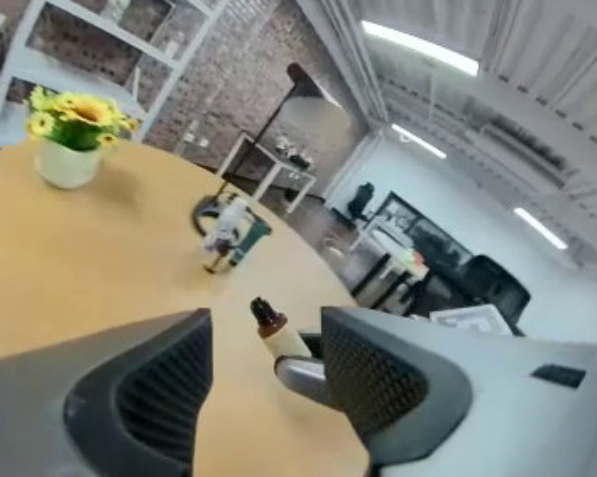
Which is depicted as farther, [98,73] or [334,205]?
[334,205]

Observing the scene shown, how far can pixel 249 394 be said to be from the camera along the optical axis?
0.357m

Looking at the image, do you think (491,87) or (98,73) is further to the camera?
(491,87)

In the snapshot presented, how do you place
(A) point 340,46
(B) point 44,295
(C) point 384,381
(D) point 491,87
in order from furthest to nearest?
(A) point 340,46 → (D) point 491,87 → (B) point 44,295 → (C) point 384,381

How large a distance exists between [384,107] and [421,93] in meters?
0.759

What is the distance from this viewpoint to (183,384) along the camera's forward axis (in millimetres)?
88

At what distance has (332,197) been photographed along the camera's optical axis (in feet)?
18.866

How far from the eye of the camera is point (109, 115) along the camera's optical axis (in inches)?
13.72

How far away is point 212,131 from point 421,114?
368.4cm

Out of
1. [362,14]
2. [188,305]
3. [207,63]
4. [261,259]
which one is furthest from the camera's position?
[362,14]

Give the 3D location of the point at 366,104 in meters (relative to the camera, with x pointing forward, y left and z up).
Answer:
(4.745, -1.469, 2.704)

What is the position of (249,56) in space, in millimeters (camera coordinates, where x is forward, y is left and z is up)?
(2288, 504, 1972)

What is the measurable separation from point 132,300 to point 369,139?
5.819 metres

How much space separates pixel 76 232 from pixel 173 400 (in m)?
0.399

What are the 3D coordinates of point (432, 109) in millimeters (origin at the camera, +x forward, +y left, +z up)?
(3476, -2158, 1912)

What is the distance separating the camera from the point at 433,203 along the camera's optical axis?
197.63 inches

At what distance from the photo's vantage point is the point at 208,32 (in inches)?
70.07

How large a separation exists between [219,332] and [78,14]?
1.559 meters

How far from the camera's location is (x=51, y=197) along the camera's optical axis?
1.058ft

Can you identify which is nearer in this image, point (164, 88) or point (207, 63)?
point (164, 88)

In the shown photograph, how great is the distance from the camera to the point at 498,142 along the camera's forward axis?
3.024 m

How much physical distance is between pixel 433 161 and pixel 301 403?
5.555 meters

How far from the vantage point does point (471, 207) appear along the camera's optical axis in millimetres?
4732
